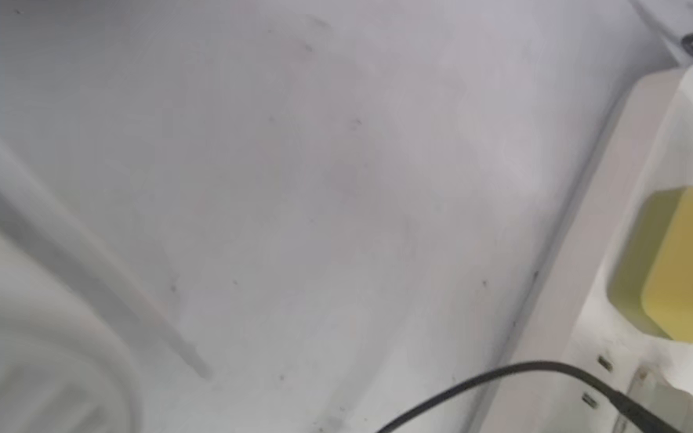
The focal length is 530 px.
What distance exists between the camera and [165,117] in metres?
0.131

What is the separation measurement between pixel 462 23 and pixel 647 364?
0.120m

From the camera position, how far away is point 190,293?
133 millimetres

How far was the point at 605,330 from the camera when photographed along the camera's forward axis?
0.163 metres

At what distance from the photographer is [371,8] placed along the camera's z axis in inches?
6.24

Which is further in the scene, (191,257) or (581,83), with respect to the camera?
(581,83)

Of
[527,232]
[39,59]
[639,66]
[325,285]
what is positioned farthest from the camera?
[639,66]

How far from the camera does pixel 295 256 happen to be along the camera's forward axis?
5.76 inches

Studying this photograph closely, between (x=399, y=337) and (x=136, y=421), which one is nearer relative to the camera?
(x=136, y=421)

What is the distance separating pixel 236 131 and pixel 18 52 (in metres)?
0.049

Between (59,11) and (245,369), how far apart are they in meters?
0.090

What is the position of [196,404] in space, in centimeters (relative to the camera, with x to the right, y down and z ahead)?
(-3.9, 4.6, 13.2)

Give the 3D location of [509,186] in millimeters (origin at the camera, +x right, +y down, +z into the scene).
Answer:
(56, -8, 183)

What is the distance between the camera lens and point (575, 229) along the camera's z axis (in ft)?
0.592

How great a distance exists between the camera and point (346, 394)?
0.152 meters

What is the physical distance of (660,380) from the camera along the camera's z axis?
0.168 metres
